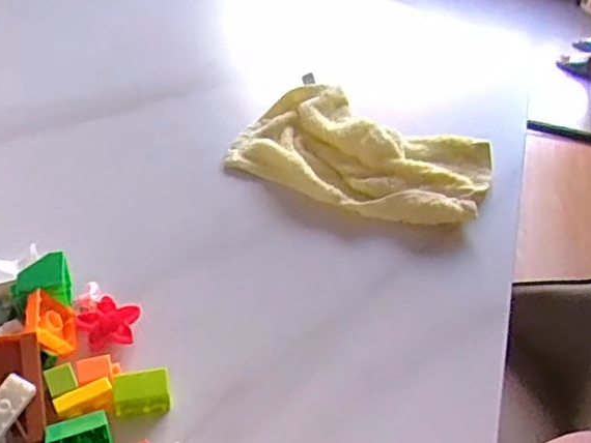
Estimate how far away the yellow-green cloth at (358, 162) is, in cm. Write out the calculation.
Endpoints: (258, 117), (483, 199)
Actual size ≈ 20.8 cm
Apparent size = √((483 − 258)² + (199 − 117)²) = 239 px
Focal length ≈ 660 px
Depth = focal length × actual size / apparent size = 660 × 20.8 / 239 = 57.4 cm
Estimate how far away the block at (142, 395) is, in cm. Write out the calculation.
Endpoints: (112, 392), (170, 392)
Actual size ≈ 3.4 cm
Apparent size = 170 − 112 = 58 px
Depth = focal length × actual size / apparent size = 660 × 3.4 / 58 = 38.7 cm
